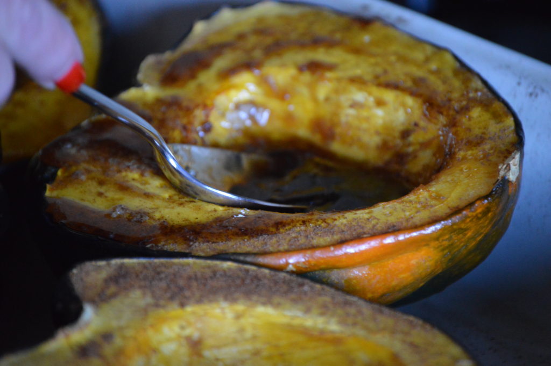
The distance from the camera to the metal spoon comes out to 9.7 inches.
